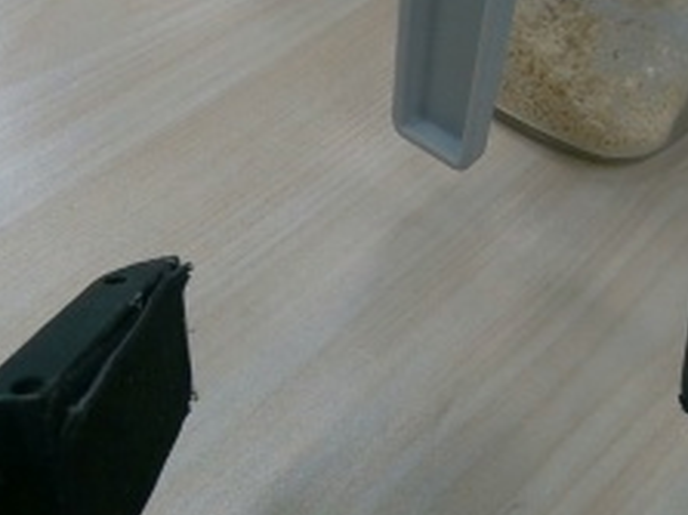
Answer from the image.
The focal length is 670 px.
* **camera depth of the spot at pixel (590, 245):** 6.2 inches
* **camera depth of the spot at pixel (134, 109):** 7.6 inches
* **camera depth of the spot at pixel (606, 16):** 5.4 inches
